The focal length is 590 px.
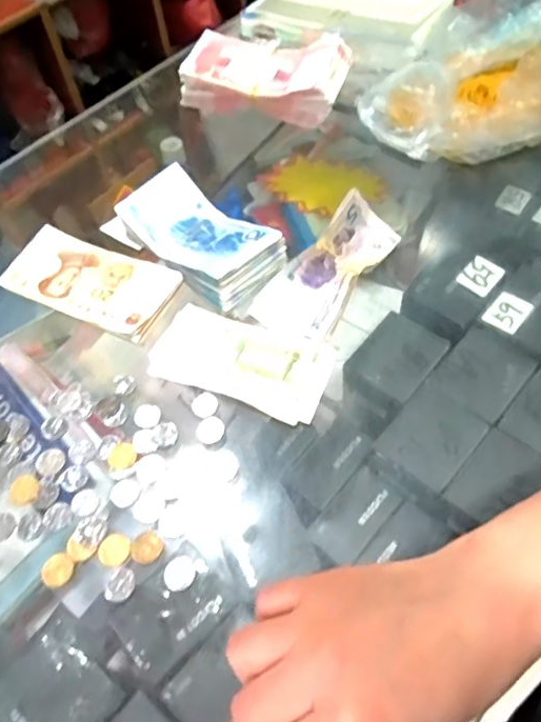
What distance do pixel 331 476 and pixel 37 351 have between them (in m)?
0.410

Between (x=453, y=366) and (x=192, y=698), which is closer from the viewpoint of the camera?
(x=192, y=698)

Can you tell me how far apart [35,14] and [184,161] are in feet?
1.756

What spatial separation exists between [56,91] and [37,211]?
318mm

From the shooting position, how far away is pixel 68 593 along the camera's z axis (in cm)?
51.2

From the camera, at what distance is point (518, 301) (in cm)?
50.6

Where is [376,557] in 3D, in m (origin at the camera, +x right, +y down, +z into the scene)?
(0.082, 0.151, 0.454)

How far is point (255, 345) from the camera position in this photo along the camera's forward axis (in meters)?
0.447

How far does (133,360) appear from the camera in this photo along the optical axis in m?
0.675

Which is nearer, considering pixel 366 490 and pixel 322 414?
pixel 366 490

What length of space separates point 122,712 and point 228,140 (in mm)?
1509

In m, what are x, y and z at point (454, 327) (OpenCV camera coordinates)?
(0.158, -0.029, 0.507)

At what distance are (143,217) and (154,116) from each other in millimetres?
1303

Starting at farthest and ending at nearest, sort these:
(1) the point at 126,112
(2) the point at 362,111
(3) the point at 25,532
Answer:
(1) the point at 126,112, (2) the point at 362,111, (3) the point at 25,532

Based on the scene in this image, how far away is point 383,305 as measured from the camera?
0.716 metres

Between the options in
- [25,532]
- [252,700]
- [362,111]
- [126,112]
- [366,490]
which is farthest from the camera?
[126,112]

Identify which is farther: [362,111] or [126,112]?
[126,112]

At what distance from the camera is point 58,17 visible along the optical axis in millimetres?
1354

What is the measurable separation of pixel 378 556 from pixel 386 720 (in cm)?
24.4

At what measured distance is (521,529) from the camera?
257mm

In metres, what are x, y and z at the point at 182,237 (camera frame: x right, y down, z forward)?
(-0.076, -0.107, 0.509)

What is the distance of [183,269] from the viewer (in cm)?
48.4

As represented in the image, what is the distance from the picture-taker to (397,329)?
1.698 feet
